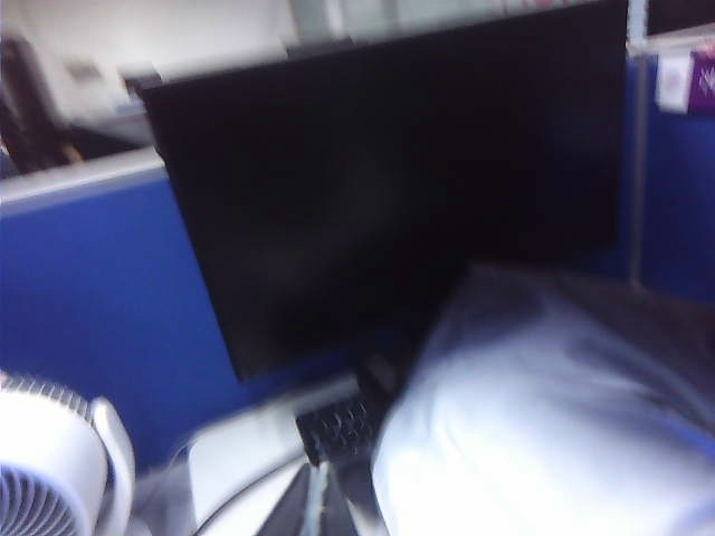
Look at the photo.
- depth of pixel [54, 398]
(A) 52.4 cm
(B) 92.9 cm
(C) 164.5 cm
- A
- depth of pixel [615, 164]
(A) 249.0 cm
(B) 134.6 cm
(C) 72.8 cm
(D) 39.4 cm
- C
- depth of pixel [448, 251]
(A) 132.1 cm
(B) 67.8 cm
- B
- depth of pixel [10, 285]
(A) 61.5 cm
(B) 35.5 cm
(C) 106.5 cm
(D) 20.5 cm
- A
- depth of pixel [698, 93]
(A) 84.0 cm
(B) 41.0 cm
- A
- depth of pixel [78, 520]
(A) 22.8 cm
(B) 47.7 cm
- B
